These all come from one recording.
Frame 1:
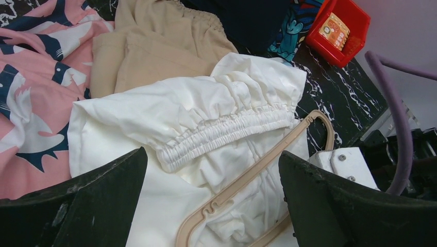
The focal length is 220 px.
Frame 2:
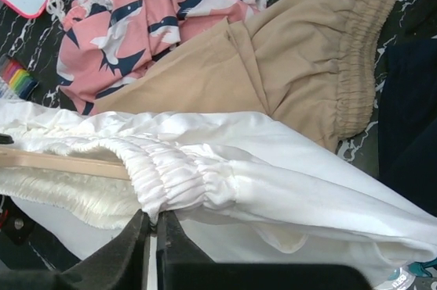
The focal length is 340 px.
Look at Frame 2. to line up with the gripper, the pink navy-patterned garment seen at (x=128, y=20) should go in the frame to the right.
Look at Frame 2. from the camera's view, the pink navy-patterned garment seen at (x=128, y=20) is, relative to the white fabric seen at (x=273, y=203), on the left.
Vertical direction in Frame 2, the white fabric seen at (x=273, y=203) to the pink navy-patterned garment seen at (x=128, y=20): up.
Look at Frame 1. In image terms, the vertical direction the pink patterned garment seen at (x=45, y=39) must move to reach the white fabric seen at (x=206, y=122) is down.
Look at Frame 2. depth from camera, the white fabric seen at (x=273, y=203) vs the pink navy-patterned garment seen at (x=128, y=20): closer
